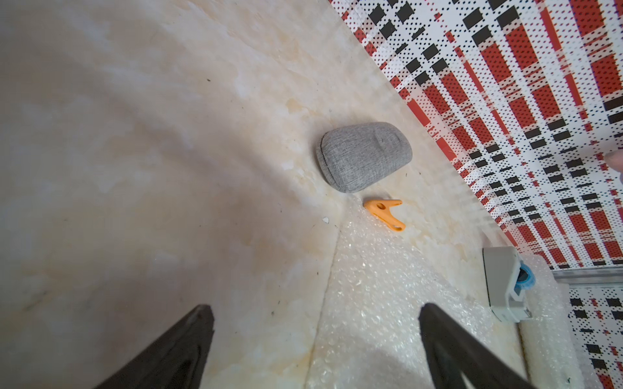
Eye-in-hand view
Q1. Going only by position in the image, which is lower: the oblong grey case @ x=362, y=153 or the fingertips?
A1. The fingertips.

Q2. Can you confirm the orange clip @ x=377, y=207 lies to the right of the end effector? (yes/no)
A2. Yes.

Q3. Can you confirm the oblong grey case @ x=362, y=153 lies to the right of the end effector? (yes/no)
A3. Yes.

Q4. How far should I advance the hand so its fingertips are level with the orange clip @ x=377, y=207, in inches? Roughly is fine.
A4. 6

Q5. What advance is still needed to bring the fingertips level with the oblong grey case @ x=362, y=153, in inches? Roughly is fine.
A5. 5

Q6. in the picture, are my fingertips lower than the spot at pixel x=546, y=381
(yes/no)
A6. No.

